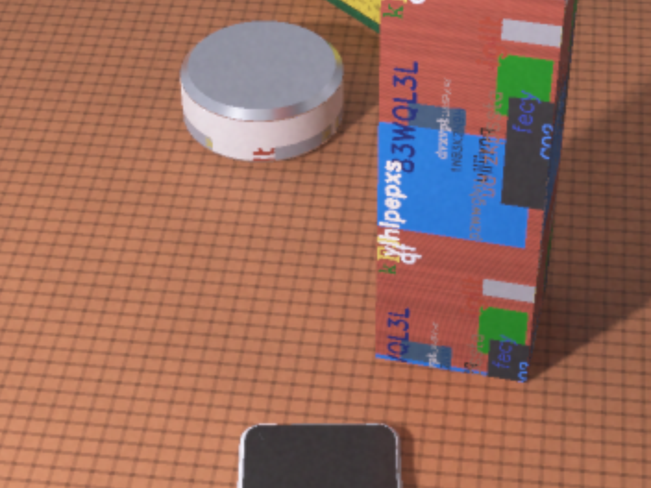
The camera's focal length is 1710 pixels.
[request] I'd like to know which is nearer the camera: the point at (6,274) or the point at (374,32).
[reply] The point at (6,274)
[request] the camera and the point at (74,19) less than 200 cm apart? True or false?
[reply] True
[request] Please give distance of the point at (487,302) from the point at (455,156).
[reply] 8.0 cm
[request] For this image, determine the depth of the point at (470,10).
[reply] 64.1 cm
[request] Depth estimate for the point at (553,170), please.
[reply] 72.5 cm
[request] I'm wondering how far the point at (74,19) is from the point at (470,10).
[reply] 39.5 cm
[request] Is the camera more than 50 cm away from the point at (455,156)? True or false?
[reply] True
